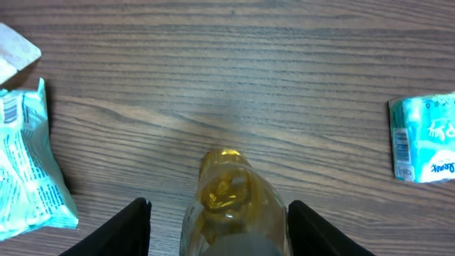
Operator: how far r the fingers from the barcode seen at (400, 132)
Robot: 19.6 centimeters.
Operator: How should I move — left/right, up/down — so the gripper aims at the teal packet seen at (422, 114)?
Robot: 16.7 centimeters to the right / 0.1 centimeters up.
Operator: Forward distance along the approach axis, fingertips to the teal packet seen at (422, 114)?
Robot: 11.1 centimeters.
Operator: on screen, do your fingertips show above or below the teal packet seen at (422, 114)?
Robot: Below.
